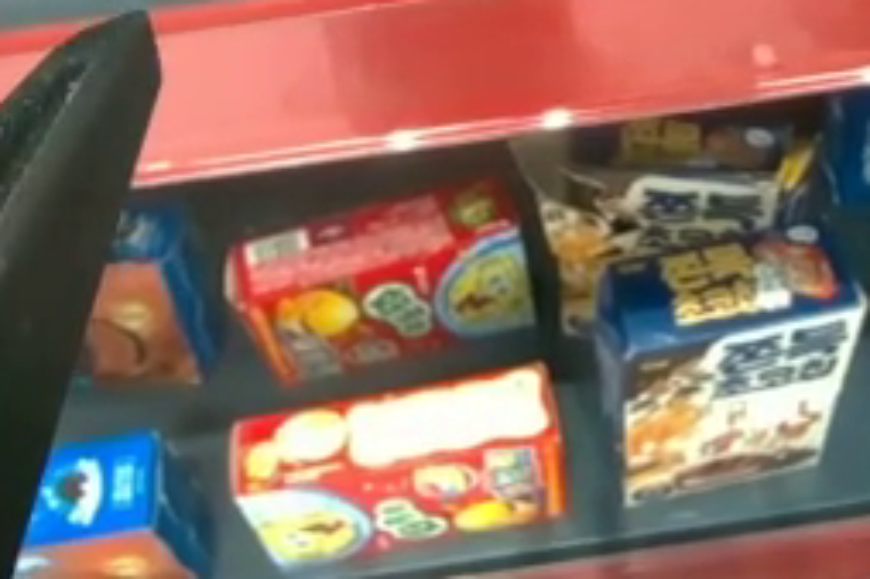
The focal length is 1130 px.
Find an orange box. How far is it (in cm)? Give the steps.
Pixel: (416, 467)
Opposite edges: (238, 500), (561, 439)
Size in pixels = √((561 − 238)² + (500 − 439)²) = 329 px
True size ≈ 14.5 cm
Distance from the camera = focal length × true size ÷ size in pixels = 1130 × 14.5 ÷ 329 = 49.8 cm
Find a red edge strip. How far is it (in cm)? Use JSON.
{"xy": [470, 49], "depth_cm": 25.6}
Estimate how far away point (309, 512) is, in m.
0.51
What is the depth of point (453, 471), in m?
0.51
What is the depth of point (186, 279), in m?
0.58
